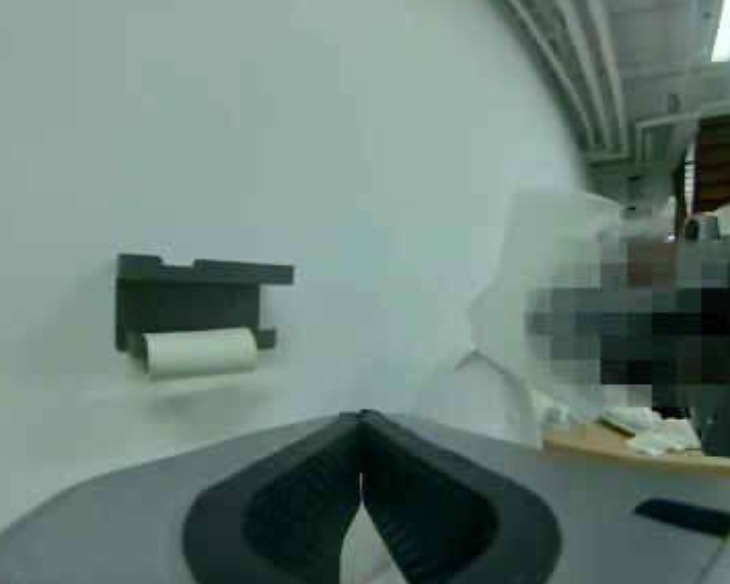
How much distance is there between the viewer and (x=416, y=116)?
61.2 cm

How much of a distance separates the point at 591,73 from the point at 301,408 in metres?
2.743

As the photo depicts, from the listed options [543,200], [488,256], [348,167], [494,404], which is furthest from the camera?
[488,256]

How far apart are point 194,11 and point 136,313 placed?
39.7 cm

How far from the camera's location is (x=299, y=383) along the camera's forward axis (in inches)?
17.37

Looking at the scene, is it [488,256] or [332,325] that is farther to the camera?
[488,256]

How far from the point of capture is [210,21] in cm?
29.6

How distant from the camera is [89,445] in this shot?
9.98 inches

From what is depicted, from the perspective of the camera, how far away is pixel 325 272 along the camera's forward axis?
461 mm

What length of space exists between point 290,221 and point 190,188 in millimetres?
142

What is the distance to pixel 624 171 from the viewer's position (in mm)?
3471

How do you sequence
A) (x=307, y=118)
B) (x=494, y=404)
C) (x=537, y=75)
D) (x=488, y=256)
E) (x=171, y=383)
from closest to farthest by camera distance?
(x=171, y=383) < (x=307, y=118) < (x=494, y=404) < (x=488, y=256) < (x=537, y=75)

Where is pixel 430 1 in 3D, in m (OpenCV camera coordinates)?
(0.210, -0.848, 0.681)

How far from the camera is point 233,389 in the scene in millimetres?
372

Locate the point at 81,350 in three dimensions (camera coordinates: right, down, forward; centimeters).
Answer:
(-29.0, 6.8, 24.9)

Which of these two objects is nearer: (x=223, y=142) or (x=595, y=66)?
(x=223, y=142)

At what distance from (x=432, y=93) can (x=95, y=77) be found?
2.261 feet

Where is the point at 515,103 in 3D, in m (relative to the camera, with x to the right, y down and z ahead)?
(0.653, -0.784, 1.115)

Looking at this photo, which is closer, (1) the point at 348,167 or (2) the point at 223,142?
(2) the point at 223,142

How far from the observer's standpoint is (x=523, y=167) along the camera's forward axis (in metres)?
1.126

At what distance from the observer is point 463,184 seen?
0.759 m

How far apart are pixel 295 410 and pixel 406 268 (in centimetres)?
32.5

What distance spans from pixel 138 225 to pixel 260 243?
0.150 metres
